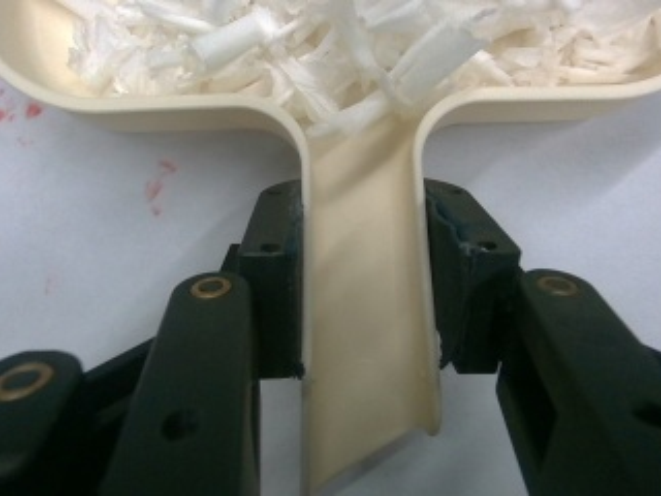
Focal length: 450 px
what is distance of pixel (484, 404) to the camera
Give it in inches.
4.7 inches

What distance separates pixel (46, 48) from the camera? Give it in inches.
4.1 inches

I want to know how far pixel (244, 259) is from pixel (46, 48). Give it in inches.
3.2 inches

